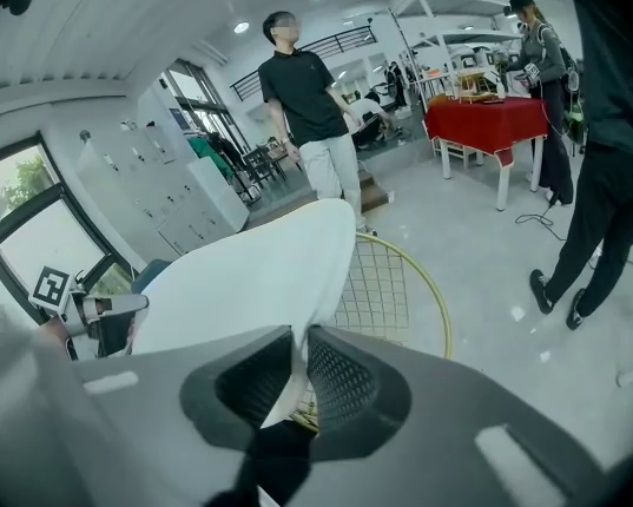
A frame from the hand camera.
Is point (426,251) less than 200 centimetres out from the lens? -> Yep
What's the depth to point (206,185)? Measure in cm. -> Around 172.5 centimetres
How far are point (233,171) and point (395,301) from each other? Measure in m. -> Around 2.860 metres
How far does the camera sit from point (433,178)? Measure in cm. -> Around 166.0 centimetres
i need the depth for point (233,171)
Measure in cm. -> Around 254.3 centimetres
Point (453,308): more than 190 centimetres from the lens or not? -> Nope
